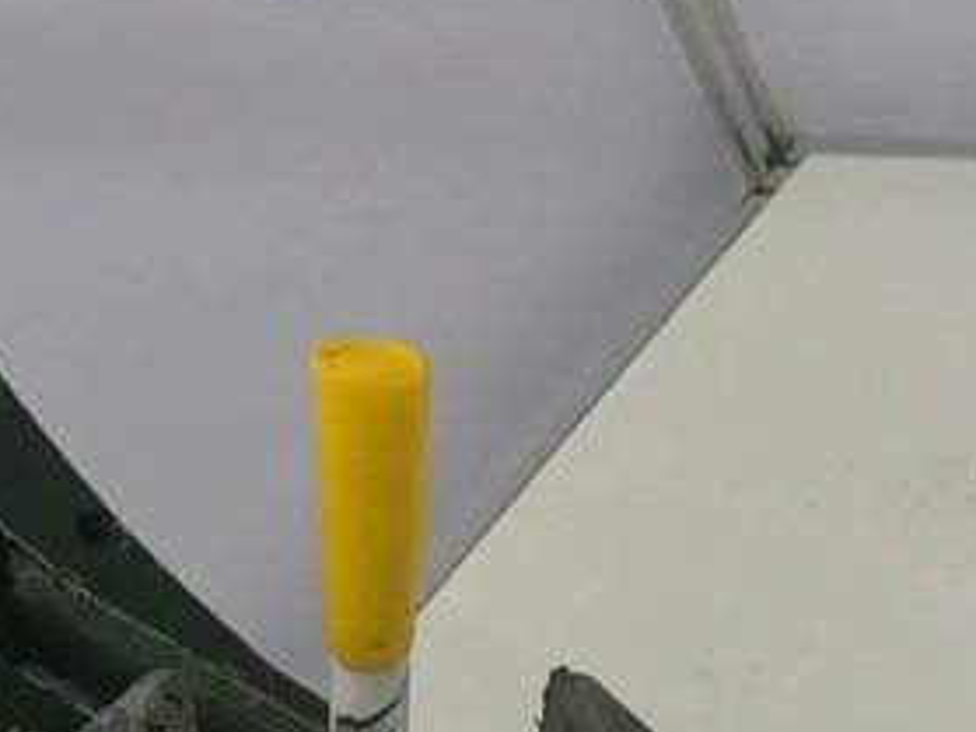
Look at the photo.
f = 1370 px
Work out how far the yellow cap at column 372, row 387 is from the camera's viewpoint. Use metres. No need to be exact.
approximately 0.14 m
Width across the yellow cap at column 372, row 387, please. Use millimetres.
approximately 12 mm
